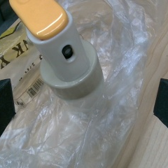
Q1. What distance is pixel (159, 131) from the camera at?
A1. ~19.7 cm

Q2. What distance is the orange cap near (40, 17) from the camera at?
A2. ~9.5 cm

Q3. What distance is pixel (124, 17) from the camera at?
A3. ~21.4 cm

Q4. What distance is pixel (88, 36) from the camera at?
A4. ~28.9 cm

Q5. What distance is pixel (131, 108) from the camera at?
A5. ~19.3 cm

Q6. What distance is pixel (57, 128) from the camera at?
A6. ~22.4 cm

